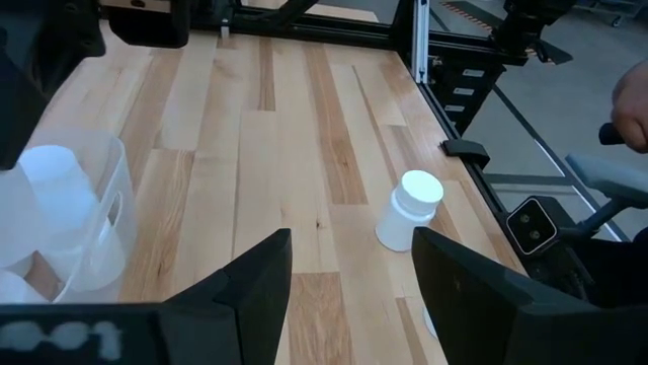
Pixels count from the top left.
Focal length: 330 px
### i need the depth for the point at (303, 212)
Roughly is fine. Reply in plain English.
The point at (303, 212) appears at a camera distance of 317 millimeters.

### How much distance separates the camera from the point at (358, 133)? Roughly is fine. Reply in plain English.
The point at (358, 133) has a depth from the camera of 419 millimeters.

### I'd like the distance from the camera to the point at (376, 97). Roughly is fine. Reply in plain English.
From the lens, the point at (376, 97) is about 486 millimeters away.

